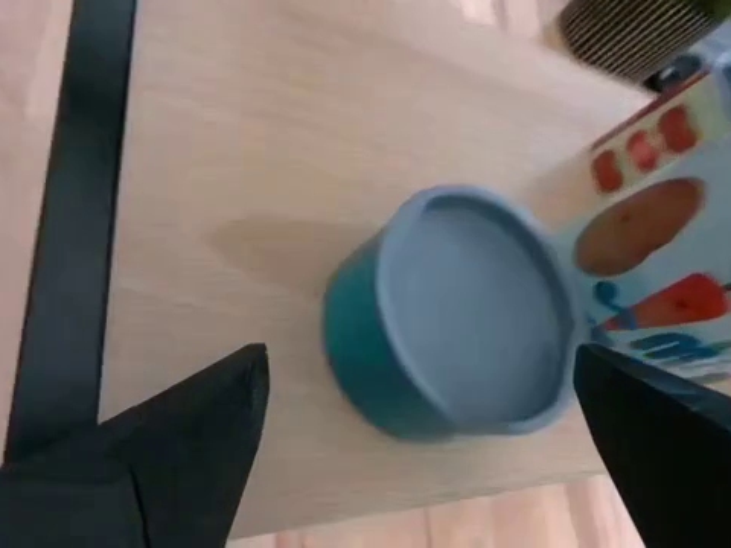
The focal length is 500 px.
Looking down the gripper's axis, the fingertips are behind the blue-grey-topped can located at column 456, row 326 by 1.7 cm.
